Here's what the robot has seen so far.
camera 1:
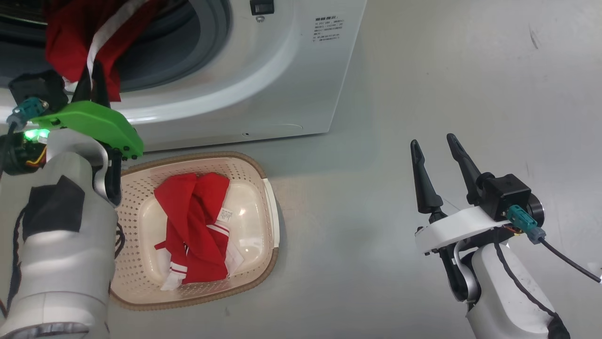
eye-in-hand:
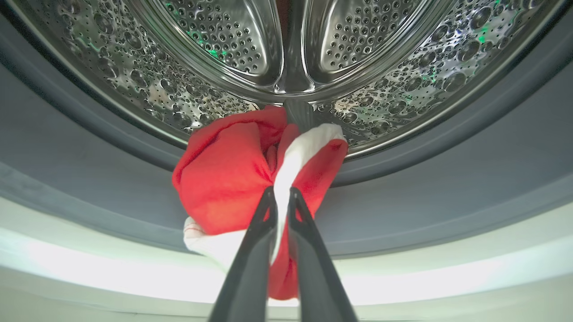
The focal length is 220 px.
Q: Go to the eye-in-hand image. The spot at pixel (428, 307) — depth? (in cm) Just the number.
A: 15.7
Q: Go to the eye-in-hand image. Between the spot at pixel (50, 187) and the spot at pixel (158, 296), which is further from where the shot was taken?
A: spot at pixel (158, 296)
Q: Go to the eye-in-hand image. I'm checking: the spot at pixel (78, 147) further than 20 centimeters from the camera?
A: no
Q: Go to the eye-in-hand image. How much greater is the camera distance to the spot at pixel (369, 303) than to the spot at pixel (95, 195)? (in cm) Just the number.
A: 4.9
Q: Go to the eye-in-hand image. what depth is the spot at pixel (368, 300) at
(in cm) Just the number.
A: 17.2
